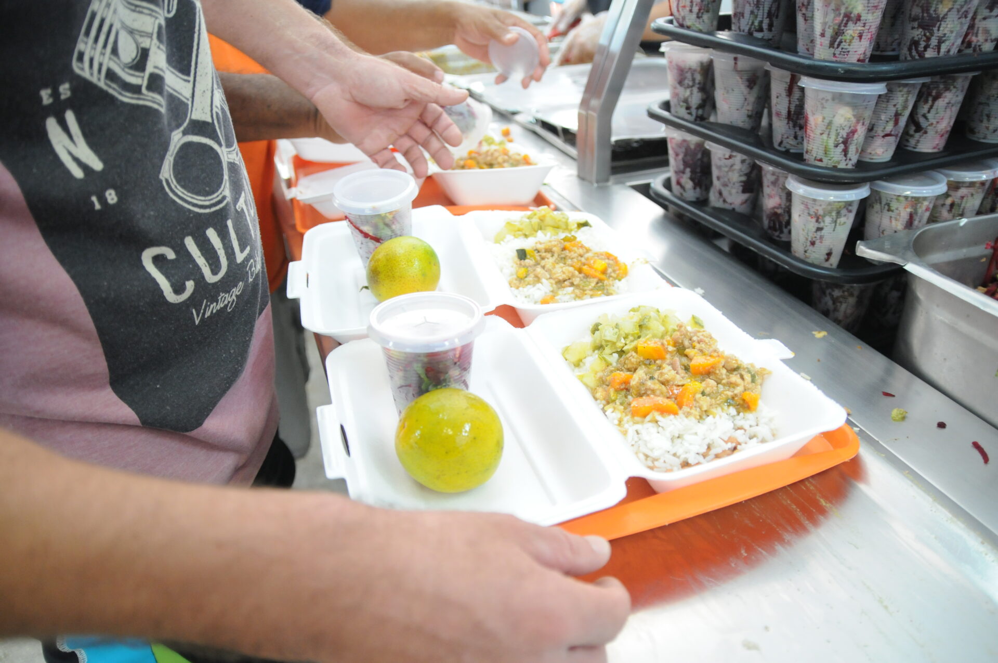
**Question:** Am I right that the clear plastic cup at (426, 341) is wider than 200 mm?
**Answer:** no

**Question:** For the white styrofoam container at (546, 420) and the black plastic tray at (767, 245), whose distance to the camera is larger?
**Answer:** black plastic tray

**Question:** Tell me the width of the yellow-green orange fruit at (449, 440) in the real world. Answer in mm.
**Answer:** 69

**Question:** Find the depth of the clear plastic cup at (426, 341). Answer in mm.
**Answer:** 461

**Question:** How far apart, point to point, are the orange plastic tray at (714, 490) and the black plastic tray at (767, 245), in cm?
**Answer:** 31.7

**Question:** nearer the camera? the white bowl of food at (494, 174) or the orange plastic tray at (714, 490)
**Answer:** orange plastic tray

